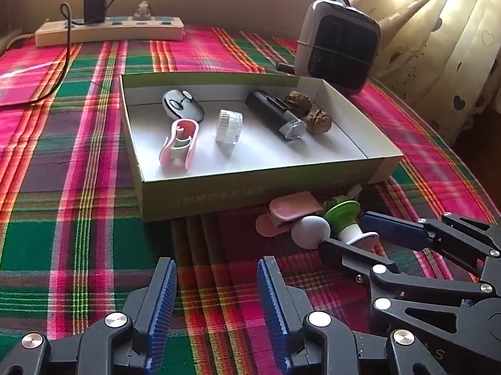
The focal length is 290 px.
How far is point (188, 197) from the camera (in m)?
0.168
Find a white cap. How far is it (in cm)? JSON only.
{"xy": [229, 120], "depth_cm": 22.5}
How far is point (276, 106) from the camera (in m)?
0.266
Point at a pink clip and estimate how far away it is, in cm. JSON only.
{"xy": [181, 145], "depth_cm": 21.6}
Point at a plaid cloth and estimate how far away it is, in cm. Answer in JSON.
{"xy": [15, 229], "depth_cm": 15.3}
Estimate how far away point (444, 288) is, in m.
0.095
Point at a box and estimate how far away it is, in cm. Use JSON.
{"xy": [325, 171], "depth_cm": 19.7}
